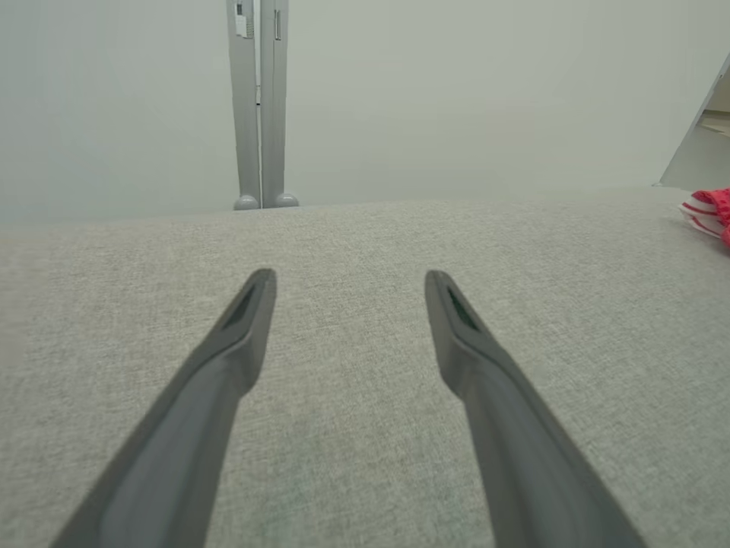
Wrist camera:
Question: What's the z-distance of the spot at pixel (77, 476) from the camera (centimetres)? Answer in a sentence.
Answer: The spot at pixel (77, 476) is at a depth of 11.8 cm.

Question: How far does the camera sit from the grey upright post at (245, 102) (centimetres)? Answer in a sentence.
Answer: The camera is separated from the grey upright post at (245, 102) by 52.0 cm.

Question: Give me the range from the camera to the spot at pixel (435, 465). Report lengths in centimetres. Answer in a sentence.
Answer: Along the camera's viewing axis, the spot at pixel (435, 465) is 14.1 cm out.

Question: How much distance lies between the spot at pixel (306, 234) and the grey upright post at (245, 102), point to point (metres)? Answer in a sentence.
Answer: The Euclidean distance from the spot at pixel (306, 234) to the grey upright post at (245, 102) measures 0.354 m.

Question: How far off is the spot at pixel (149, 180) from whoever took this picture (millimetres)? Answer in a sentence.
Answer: Measured from the camera, the spot at pixel (149, 180) is 529 mm away.

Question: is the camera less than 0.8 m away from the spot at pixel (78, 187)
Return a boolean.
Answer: true

